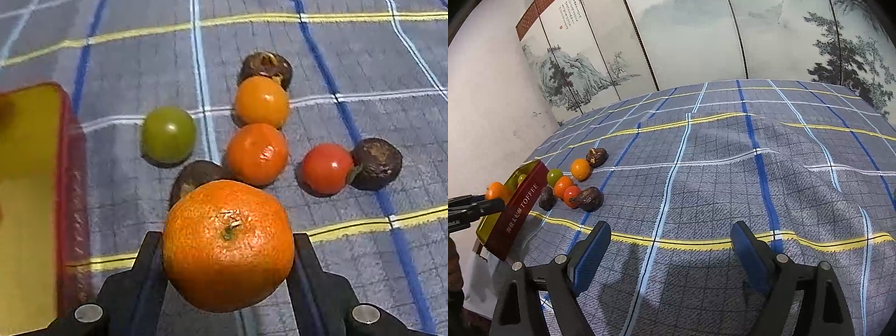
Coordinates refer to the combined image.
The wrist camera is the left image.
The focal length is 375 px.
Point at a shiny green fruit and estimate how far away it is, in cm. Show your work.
Pixel: (168, 135)
Opposite edges: (169, 105), (169, 168)
Apparent size = 168 − 105 = 63 px
Actual size ≈ 3.9 cm
Distance = focal length × actual size ÷ apparent size = 375 × 3.9 ÷ 63 = 23.2 cm
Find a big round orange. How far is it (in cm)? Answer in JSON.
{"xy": [228, 245], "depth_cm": 9.2}
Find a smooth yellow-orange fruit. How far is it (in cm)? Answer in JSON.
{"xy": [261, 101], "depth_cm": 24.4}
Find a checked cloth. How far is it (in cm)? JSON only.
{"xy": [436, 74], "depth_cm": 30.2}
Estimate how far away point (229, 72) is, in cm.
30.4
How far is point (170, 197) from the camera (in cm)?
21.9
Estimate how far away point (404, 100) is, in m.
0.28
